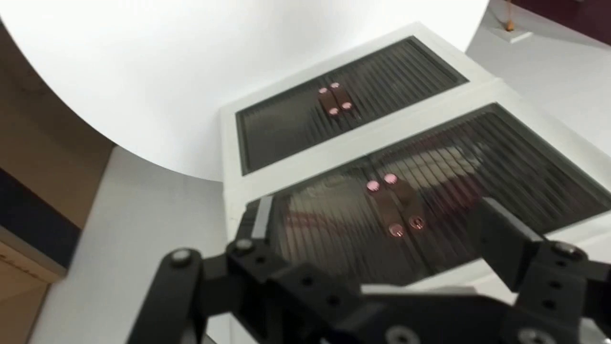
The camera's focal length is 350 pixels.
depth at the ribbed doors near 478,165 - 438 millimetres
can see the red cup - No
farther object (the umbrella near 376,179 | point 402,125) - Not in frame
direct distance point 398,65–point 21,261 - 1047 millimetres
